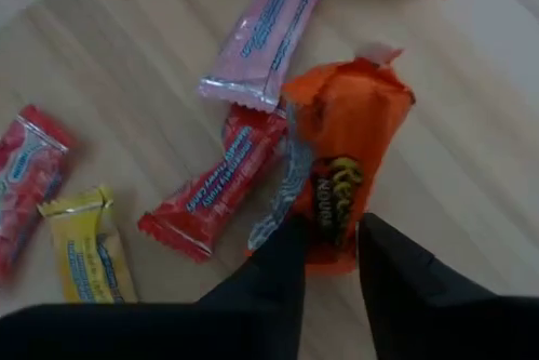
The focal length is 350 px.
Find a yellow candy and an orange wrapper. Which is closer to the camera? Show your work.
Yellow candy: pixel (93, 268), depth: about 10.6 cm
Orange wrapper: pixel (352, 98), depth: about 8.2 cm
Depths: 8.2 < 10.6
Closer to the camera: orange wrapper
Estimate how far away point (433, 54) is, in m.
0.123
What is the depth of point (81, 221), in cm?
10.7
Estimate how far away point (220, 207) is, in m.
0.112
